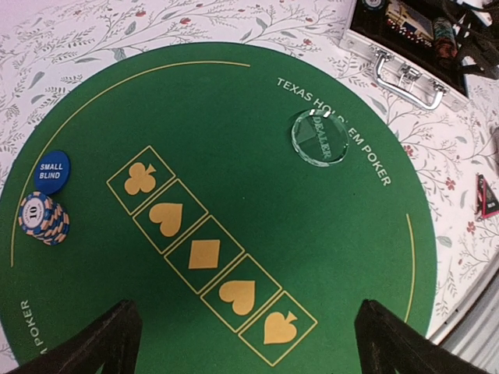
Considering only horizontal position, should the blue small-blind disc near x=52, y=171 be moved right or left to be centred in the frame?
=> Right.
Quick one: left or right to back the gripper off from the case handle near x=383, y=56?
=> Left.
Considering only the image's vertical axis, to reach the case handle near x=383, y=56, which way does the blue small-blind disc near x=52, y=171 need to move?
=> Up.
